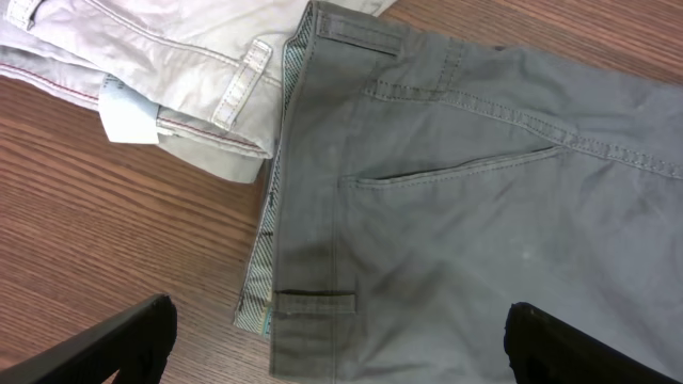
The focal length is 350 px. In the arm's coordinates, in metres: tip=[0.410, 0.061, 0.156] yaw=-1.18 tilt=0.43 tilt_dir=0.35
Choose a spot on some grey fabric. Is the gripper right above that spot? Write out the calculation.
Grey fabric: at (482, 160)
Where the gripper would land: (337, 237)
Error right in the picture ≈ 0.103 m
Error up in the picture ≈ 0.054 m
Picture right, in the arm's axes = (cos(yaw), sin(yaw)) = (cos(-1.18), sin(-1.18)) = (0.381, -0.925)
Picture up, in the arm's axes = (-sin(yaw), cos(yaw)) = (0.925, 0.381)
Move = error right · picture right + error up · picture up = 0.103 · (0.381, -0.925) + 0.054 · (0.925, 0.381) = (0.089, -0.075) m
Goal = tip + move = (0.410, 0.061) + (0.089, -0.075) = (0.499, -0.014) m
Distance to move = √(0.089² + (-0.075)²) = 0.116 m
Lined up (within 0.02 m)? 0.116 ≥ 0.02, so no
